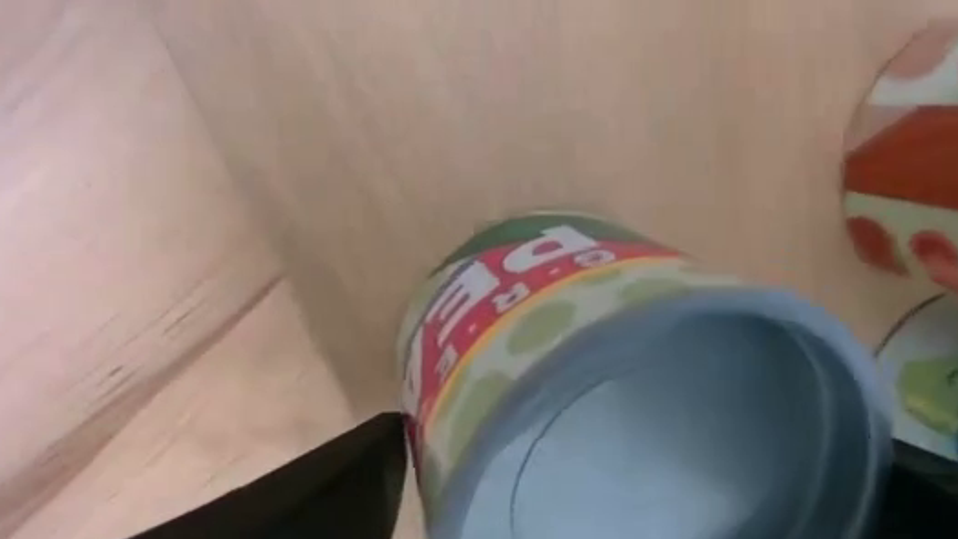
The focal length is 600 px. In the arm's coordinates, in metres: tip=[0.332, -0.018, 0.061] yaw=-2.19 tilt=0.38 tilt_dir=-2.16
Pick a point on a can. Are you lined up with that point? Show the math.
Can: pixel (653, 455)
Going straight down, the gripper lands at: (613, 434)
Offset right in the image ≈ -0.001 m
Offset up in the image ≈ 0.005 m (as if seen from straight overhead; perspective puts the point's pixel below the landing spot)
Image right, in the arm's axes = (cos(yaw), sin(yaw)) = (cos(-2.19), sin(-2.19)) = (-0.580, -0.814)
Image up, in the arm's axes = (-sin(yaw), cos(yaw)) = (0.814, -0.580)
Move = offset right × image right + offset up × image up = -0.001 × (-0.580, -0.814) + 0.005 × (0.814, -0.580) = (0.005, -0.002) m
Target = tip + move = (0.332, -0.018) + (0.005, -0.002) = (0.337, -0.020) m
Distance to move = √(0.005² + (-0.002)²) = 0.005 m
Lined up (within 0.02 m)? 0.005 < 0.02, so yes
